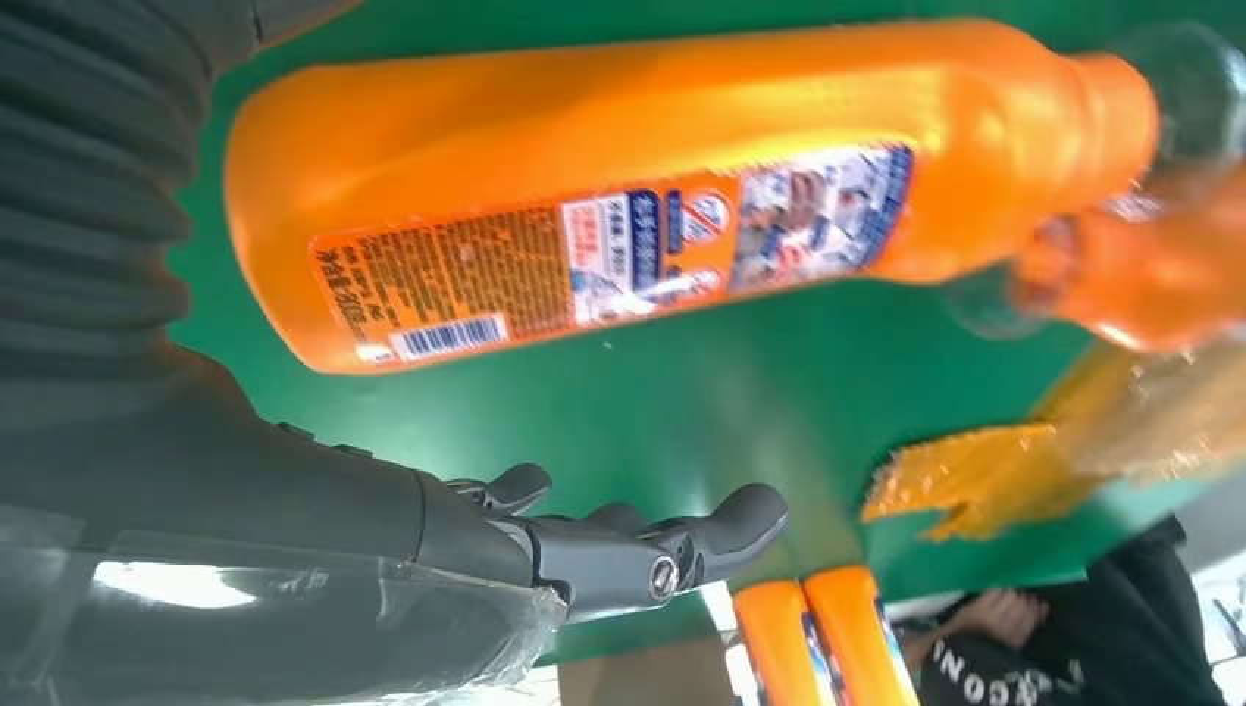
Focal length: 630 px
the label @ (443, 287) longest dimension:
164 mm.
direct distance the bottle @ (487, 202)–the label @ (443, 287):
28 mm.
